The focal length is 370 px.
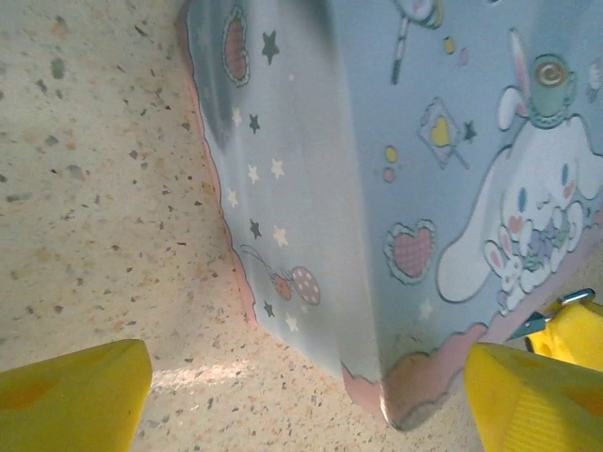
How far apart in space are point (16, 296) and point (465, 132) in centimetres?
12.9

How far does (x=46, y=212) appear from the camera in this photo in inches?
4.07

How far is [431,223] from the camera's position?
88 millimetres

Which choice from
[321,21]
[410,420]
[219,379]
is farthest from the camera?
[219,379]

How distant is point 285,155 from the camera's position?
0.089 metres

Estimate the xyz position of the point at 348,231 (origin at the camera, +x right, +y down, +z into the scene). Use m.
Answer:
(0.010, 0.001, 0.079)

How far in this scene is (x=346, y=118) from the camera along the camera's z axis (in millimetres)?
69

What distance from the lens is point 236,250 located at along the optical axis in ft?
0.440

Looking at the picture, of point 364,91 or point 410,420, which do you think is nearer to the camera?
point 364,91

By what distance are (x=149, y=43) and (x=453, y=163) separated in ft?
0.320

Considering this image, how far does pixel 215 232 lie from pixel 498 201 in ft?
0.309

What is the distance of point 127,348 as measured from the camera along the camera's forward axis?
0.083 meters

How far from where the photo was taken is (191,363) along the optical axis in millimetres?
136

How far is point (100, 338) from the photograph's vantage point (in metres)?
0.116

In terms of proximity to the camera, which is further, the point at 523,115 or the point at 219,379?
the point at 219,379

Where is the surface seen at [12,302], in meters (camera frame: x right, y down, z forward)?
(-0.081, 0.022, 0.101)

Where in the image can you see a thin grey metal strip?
(578, 297)

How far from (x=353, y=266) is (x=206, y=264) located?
0.071 meters
